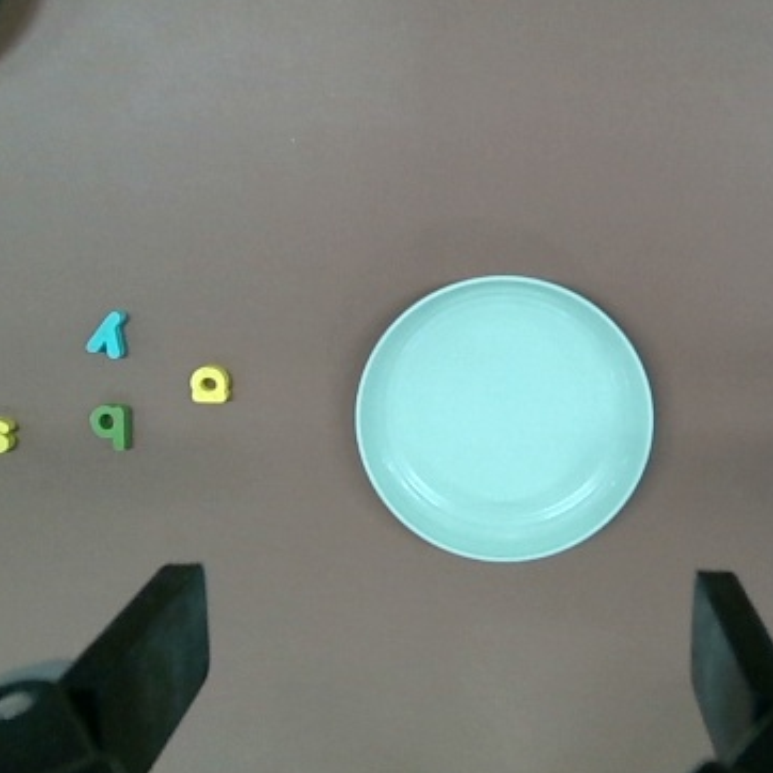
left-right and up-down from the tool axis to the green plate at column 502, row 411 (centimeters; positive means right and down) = (1, 7)
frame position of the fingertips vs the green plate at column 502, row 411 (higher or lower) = lower
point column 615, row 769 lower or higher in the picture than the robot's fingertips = lower
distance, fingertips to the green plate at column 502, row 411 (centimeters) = 41
